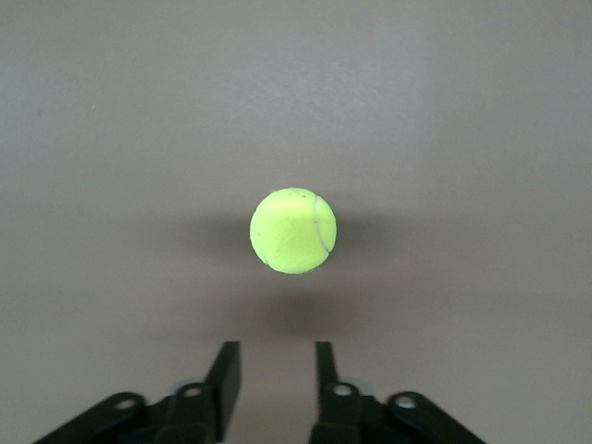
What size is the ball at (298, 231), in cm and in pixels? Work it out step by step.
Real span ≈ 6.4 cm
Edge pixels: (250, 231), (337, 231)
Span in pixels = 337 − 250 = 87 px
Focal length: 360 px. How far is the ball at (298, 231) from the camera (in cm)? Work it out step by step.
Depth = focal length × real span / span in pixels = 360 × 6.4 / 87 = 26.5 cm
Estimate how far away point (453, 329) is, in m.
0.317
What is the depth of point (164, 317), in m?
0.322
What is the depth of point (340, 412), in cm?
10.5
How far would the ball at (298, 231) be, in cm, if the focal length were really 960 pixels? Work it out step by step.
Depth = focal length × real span / span in pixels = 960 × 6.4 / 87 = 70.6 cm
